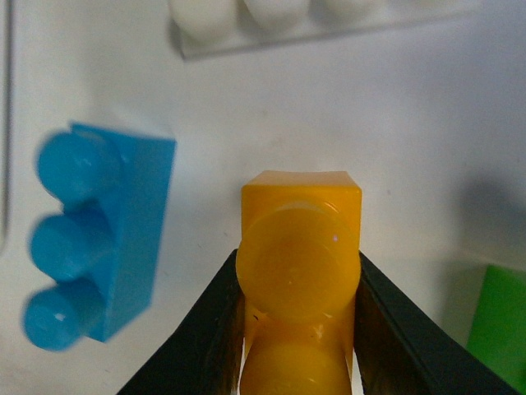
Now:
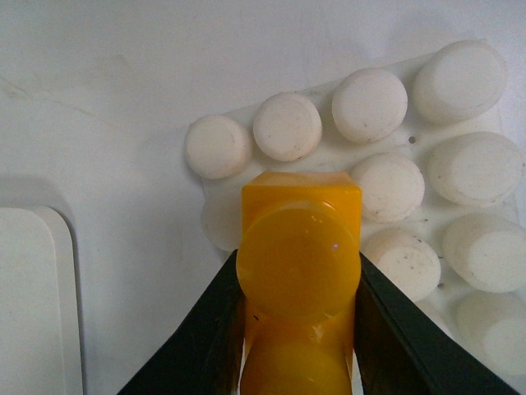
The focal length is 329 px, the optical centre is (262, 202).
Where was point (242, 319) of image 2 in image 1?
on the gripper
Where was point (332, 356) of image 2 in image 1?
on the gripper
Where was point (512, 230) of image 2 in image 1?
out of view
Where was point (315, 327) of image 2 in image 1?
moved
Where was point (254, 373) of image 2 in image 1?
on the gripper
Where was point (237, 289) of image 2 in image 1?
on the gripper
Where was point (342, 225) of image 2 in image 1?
moved
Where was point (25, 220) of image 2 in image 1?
out of view
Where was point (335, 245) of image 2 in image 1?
moved
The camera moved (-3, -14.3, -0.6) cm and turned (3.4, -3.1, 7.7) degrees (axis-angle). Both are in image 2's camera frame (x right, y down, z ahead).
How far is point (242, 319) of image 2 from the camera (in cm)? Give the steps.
In image 1: it moves with the camera, so can't triangulate
Estimated depth ≈ 8.4 cm
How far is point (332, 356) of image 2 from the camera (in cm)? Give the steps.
In image 1: it moves with the camera, so can't triangulate
Estimated depth ≈ 7.3 cm
